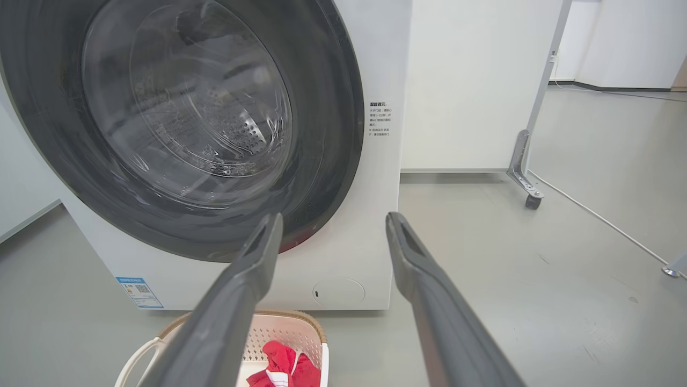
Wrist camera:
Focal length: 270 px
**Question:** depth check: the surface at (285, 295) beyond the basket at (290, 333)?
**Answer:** Yes.

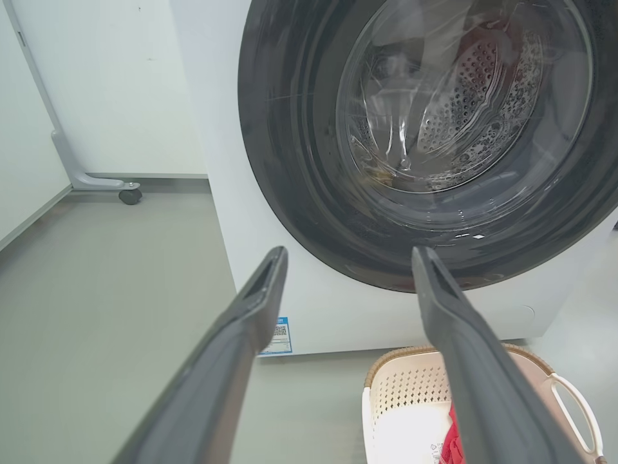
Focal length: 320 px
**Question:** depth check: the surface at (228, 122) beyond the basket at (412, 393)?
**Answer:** No.

